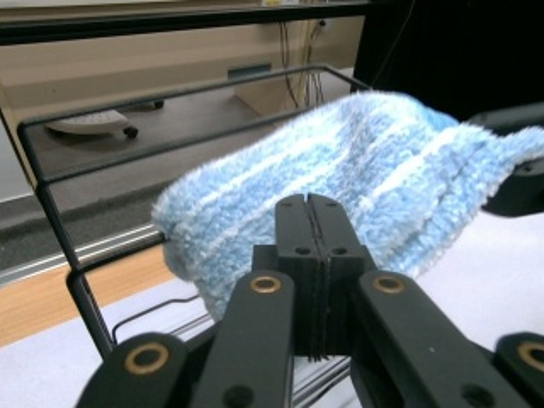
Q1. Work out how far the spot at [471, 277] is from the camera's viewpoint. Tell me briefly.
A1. It's about 47.7 centimeters away.

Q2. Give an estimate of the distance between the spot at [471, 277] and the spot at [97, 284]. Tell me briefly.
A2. Around 46.7 centimeters.

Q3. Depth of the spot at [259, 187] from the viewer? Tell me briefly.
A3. Approximately 13.2 centimeters.

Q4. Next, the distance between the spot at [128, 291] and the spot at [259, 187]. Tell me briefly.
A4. approx 35.3 centimeters

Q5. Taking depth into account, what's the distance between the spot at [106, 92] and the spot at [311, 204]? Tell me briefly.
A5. Estimated: 135.2 centimeters.

